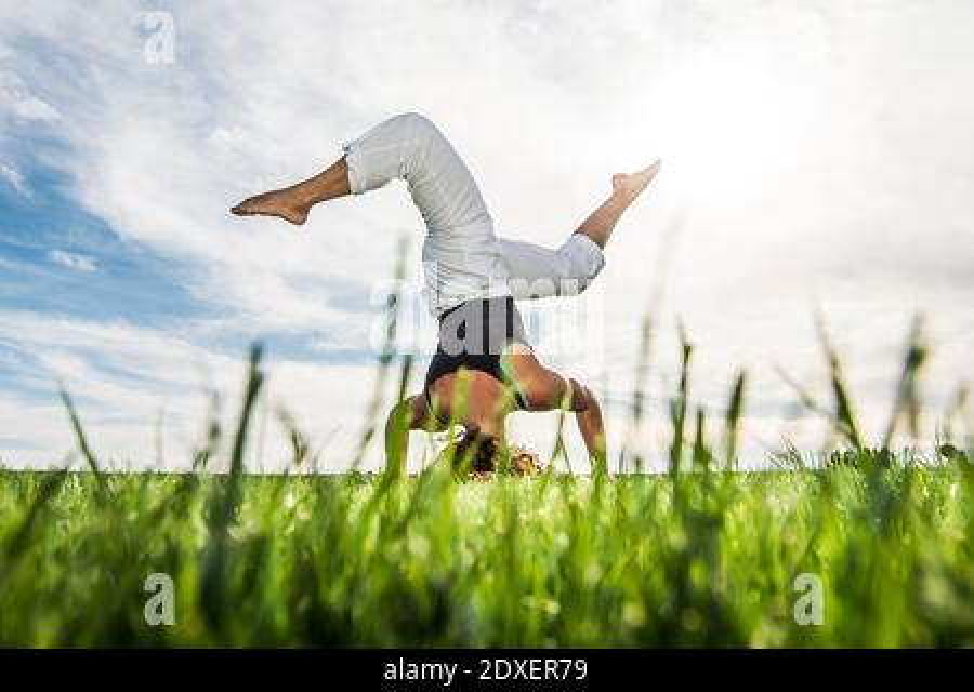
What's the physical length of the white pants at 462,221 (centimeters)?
77.0 cm
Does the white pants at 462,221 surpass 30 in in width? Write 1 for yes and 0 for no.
0
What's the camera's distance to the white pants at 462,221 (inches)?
170.9 in
